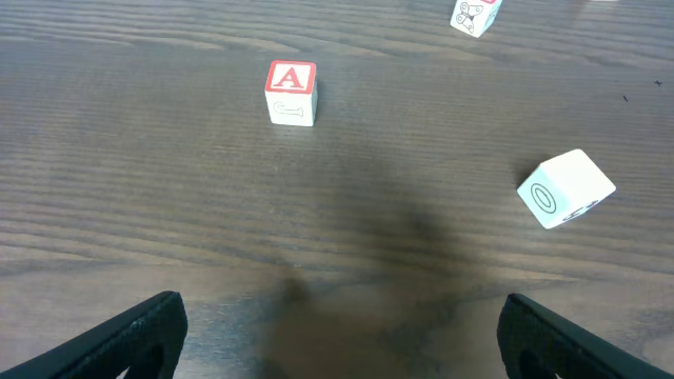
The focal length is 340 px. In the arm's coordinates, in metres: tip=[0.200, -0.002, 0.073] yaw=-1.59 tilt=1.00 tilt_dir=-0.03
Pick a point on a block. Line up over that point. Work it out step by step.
Block: pixel (567, 185)
Where the gripper would land: (332, 348)
Error right in the image ≈ 0.125 m
Error up in the image ≈ 0.078 m
Image right, in the arm's axes = (cos(yaw), sin(yaw)) = (cos(-1.59), sin(-1.59)) = (-0.019, -1.000)
Image up, in the arm's axes = (-sin(yaw), cos(yaw)) = (1.000, -0.019)
Move = error right · image right + error up · image up = 0.125 · (-0.019, -1.000) + 0.078 · (1.000, -0.019) = (0.076, -0.126) m
Goal = tip + move = (0.200, -0.002) + (0.076, -0.126) = (0.276, -0.128) m
Length of the move = √(0.076² + (-0.126)²) = 0.147 m
Lined up to begin with (within 0.02 m)? 0.147 ≥ 0.02, so no
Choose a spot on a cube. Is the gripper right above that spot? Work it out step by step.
Cube: pixel (474, 15)
Where the gripper would land: (332, 348)
Error right in the image ≈ 0.111 m
Error up in the image ≈ 0.250 m
Image right, in the arm's axes = (cos(yaw), sin(yaw)) = (cos(-1.59), sin(-1.59)) = (-0.019, -1.000)
Image up, in the arm's axes = (-sin(yaw), cos(yaw)) = (1.000, -0.019)
Move = error right · image right + error up · image up = 0.111 · (-0.019, -1.000) + 0.250 · (1.000, -0.019) = (0.248, -0.116) m
Goal = tip + move = (0.200, -0.002) + (0.248, -0.116) = (0.448, -0.118) m
Length of the move = √(0.248² + (-0.116)²) = 0.274 m
Lined up (within 0.02 m)? 0.274 ≥ 0.02, so no
